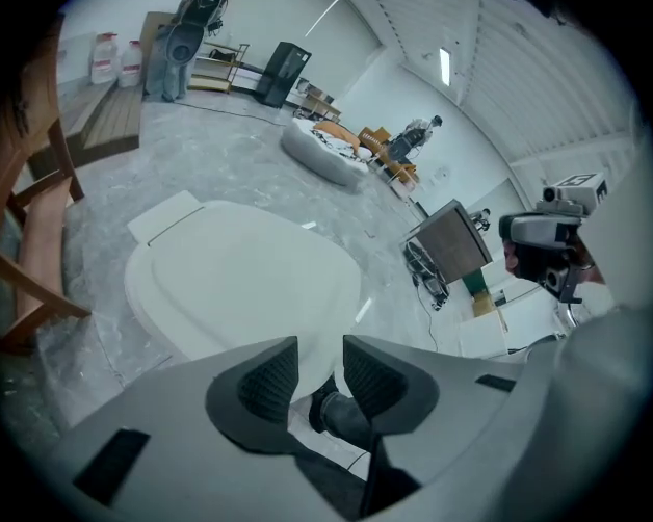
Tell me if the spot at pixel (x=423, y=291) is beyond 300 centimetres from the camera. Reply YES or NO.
NO
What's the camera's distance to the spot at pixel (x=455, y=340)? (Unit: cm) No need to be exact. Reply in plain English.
In camera coordinates, the spot at pixel (x=455, y=340) has a depth of 149 centimetres.
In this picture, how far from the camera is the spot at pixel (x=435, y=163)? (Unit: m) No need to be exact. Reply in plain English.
The estimated depth of the spot at pixel (x=435, y=163) from the camera is 3.31 metres.
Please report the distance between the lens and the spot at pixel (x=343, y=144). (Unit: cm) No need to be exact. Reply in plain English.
In camera coordinates, the spot at pixel (x=343, y=144) has a depth of 135 centimetres.
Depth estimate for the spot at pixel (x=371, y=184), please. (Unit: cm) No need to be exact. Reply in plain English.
In camera coordinates, the spot at pixel (x=371, y=184) has a depth of 222 centimetres.
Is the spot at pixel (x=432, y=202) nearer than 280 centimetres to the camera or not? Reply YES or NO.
NO
